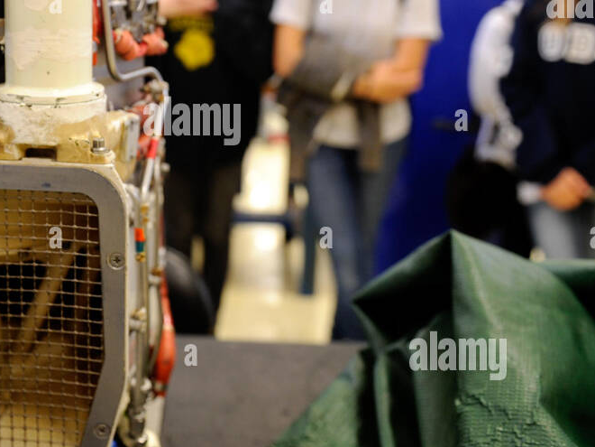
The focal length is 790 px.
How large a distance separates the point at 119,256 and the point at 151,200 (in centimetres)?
30

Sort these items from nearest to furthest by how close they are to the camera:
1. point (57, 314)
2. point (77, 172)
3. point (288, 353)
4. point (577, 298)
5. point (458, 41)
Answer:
point (77, 172) < point (57, 314) < point (577, 298) < point (288, 353) < point (458, 41)

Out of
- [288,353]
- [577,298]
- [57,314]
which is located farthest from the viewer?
[288,353]

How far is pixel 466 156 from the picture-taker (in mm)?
2903

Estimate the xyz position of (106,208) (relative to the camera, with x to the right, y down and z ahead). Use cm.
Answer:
(-19, -1, 76)

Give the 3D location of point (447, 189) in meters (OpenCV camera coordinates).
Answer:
(0.52, -0.13, 2.89)

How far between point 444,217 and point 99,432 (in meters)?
2.75

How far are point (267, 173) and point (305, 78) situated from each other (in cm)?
364

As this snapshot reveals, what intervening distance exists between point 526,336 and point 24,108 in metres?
0.65

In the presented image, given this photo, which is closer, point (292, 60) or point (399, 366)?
point (399, 366)

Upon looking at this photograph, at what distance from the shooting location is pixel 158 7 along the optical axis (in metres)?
1.13

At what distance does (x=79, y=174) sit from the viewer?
2.46ft

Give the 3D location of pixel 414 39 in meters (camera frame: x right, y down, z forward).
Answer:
(0.33, -0.53, 2.29)

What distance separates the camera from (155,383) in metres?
1.13

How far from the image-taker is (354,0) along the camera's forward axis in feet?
7.44

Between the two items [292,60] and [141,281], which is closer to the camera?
[141,281]

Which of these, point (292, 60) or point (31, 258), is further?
point (292, 60)

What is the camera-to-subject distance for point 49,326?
0.89m

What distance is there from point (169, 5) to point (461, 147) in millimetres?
1617

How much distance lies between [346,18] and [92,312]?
1.57 metres

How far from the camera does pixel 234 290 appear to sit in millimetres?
3762

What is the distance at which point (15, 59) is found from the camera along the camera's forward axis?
2.50 ft

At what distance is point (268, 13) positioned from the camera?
234 centimetres
